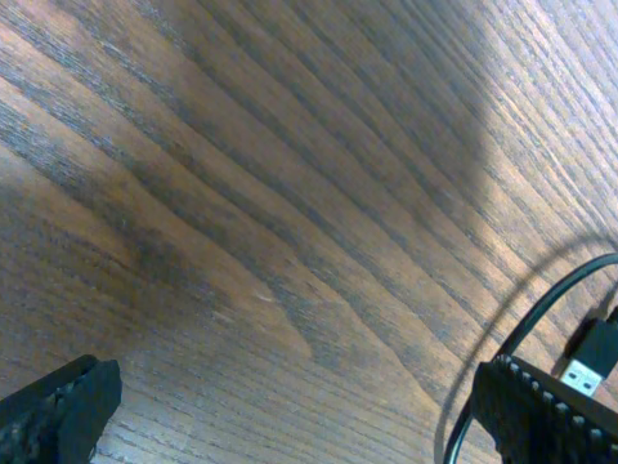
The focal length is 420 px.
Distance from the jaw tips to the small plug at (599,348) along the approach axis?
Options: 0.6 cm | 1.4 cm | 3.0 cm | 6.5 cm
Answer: 6.5 cm
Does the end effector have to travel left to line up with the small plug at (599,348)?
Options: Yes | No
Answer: No
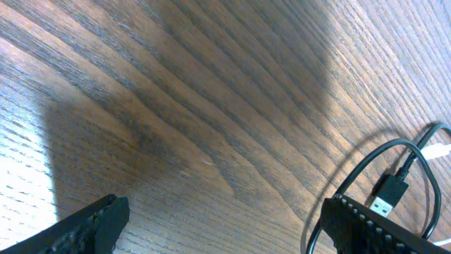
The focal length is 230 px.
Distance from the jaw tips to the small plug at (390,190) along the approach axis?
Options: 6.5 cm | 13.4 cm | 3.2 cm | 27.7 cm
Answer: 6.5 cm
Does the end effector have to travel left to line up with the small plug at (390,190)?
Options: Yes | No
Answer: No
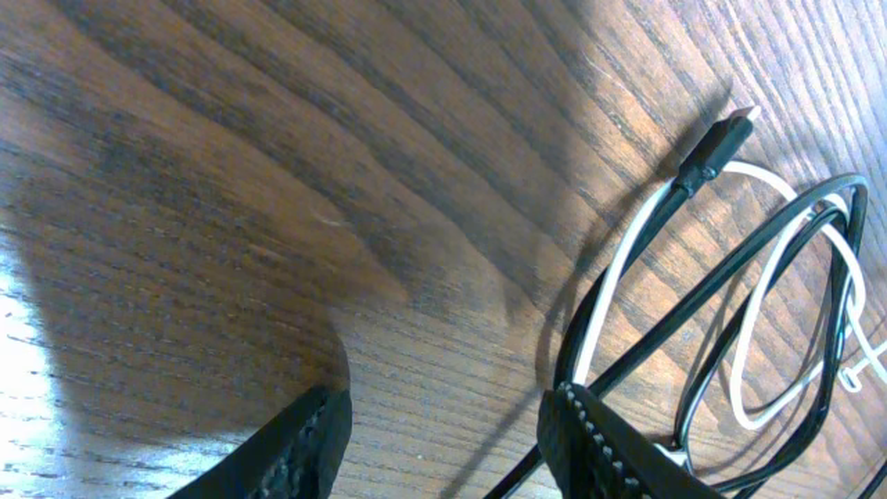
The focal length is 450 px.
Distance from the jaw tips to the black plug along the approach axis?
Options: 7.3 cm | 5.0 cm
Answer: 5.0 cm
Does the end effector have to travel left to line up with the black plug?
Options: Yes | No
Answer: No
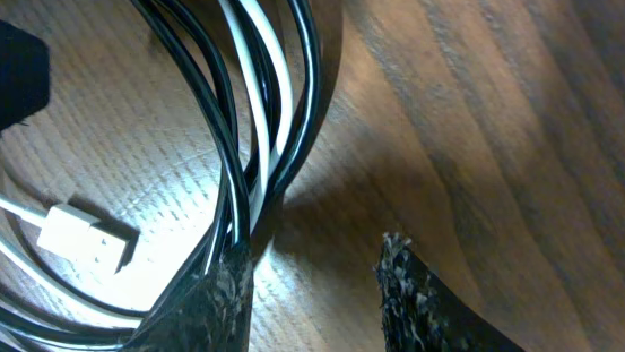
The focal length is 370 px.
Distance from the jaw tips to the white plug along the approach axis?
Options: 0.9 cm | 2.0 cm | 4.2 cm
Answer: 2.0 cm
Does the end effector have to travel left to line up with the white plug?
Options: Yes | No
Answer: Yes
